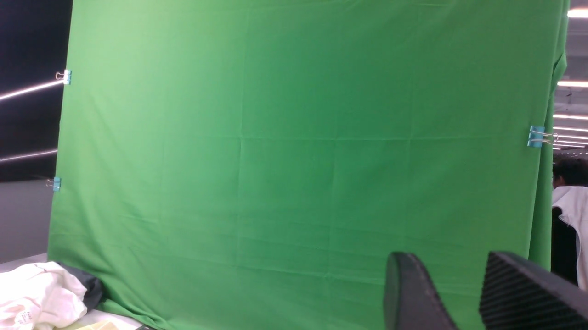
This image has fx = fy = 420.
| the green backdrop at (294, 161) z distance from camera | 30 in. |
| the point at (205, 260) depth value | 33 in. |
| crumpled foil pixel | Not in this picture. |
